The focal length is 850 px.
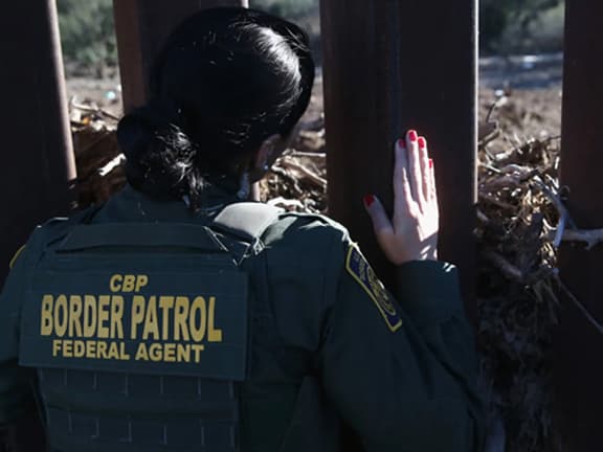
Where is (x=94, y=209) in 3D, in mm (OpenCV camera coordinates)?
(-359, -28, 1491)

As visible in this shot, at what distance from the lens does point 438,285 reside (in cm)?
138

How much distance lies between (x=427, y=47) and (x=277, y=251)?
514mm

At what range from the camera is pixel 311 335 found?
128 centimetres

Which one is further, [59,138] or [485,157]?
[485,157]

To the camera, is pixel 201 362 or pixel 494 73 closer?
pixel 201 362

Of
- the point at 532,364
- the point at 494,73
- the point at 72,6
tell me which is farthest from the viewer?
the point at 72,6

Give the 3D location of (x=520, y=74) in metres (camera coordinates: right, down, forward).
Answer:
(3.35, -2.31, 12.90)

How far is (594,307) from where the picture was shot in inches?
68.5

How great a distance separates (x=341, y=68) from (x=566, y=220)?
0.56 m

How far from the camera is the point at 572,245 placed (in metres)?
1.75

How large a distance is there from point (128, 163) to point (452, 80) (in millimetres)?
628

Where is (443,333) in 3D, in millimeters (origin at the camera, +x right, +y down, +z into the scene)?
(231, 175, 1381)

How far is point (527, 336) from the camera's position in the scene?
1.85 meters

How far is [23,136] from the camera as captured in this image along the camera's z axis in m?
1.96

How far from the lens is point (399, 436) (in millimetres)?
1282

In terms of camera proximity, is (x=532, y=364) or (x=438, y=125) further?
(x=532, y=364)

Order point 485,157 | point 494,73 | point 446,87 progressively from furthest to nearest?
point 494,73 → point 485,157 → point 446,87

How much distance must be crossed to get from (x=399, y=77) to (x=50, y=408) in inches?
32.7

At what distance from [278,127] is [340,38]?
32 cm

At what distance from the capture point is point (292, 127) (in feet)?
4.78

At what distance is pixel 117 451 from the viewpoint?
4.51 ft

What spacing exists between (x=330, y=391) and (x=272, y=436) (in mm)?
117
